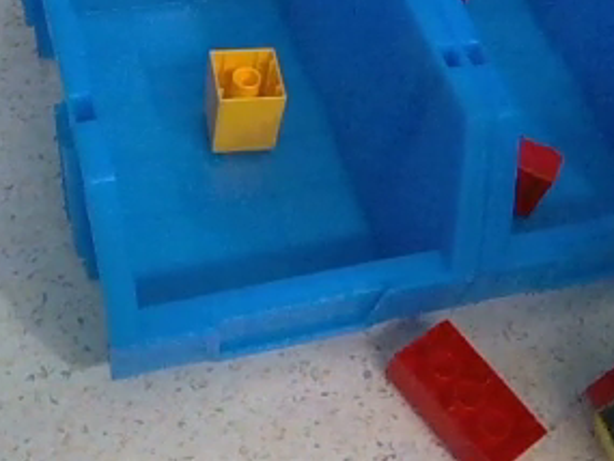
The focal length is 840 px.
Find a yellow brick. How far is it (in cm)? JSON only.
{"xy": [246, 100], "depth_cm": 39.3}
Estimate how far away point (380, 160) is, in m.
0.396
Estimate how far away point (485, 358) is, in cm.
38.8
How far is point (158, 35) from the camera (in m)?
0.460
